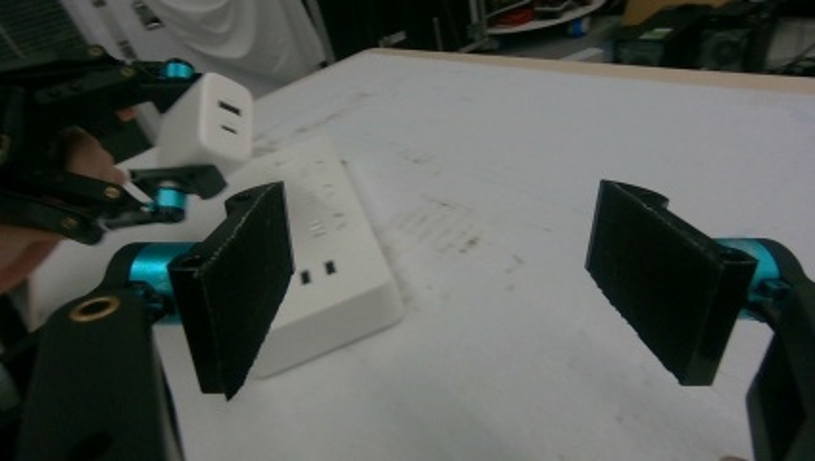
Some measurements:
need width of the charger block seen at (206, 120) 1.9 inches
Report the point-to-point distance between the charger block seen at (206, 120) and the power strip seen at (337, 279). 4.0 inches
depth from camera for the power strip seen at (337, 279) 8.5 inches
